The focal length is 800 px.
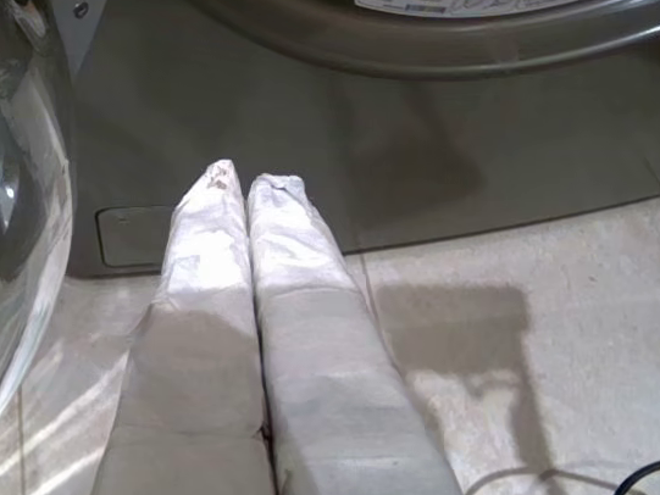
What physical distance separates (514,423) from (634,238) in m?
0.240

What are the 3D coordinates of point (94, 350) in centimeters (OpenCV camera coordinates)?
(-21.2, 9.3, 69.8)

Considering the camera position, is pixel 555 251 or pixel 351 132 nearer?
pixel 351 132

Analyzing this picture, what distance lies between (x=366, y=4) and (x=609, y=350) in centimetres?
45.0

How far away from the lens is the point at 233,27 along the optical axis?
0.448m

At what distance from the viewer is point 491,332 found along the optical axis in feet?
2.575

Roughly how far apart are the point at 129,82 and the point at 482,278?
448 millimetres

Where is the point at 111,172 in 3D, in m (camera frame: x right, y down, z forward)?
(-0.155, -0.054, 0.551)

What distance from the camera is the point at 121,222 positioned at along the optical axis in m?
0.618

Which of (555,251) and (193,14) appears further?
(555,251)

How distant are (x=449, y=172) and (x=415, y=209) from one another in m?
0.059

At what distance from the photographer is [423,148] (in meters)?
0.625

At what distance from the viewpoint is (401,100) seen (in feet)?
1.823

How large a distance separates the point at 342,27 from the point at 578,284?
43.2 cm

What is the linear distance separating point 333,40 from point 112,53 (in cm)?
13.6

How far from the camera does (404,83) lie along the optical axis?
53.8cm

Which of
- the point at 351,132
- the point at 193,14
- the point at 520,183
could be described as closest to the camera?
the point at 193,14

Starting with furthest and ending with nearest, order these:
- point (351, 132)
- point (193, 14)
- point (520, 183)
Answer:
point (520, 183)
point (351, 132)
point (193, 14)

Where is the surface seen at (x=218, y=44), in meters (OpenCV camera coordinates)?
(-0.065, -0.117, 0.457)

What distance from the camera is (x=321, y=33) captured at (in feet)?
1.608

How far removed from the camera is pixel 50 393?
673 millimetres

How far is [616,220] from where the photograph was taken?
86.4cm
